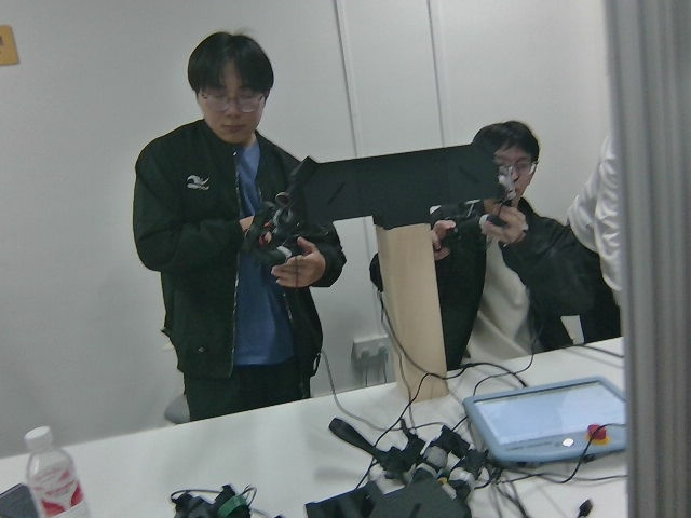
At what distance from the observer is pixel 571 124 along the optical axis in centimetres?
233.9

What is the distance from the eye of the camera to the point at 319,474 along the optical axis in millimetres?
1012

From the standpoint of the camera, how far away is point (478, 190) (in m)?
1.092

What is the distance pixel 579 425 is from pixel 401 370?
0.409 meters

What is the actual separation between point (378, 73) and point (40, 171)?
143.7 cm

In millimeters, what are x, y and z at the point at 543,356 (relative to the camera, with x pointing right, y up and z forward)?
(546, -262, 1389)

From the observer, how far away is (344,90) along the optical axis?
83.70 inches

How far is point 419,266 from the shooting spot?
3.823 ft

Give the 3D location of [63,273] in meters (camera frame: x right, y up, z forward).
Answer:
(-1.183, -0.049, 2.098)

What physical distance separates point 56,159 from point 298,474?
1697mm

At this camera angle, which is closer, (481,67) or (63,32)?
(63,32)

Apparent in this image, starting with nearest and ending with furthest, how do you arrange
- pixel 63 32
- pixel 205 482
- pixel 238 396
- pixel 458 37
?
pixel 205 482 → pixel 238 396 → pixel 63 32 → pixel 458 37

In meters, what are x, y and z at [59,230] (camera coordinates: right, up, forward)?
(-1.180, 0.130, 2.068)

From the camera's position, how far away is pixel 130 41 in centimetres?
201.2

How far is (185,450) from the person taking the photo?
116.0 cm

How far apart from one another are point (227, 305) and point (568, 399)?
1.045 meters

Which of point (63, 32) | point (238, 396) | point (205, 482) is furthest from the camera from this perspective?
point (63, 32)

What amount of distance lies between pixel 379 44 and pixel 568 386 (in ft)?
5.135

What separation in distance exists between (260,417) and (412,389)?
39.6cm

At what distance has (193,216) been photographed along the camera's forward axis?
158.0 cm

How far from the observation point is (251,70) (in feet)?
4.744

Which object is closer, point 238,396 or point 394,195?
point 394,195

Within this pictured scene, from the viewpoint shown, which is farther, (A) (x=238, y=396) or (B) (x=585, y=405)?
(A) (x=238, y=396)
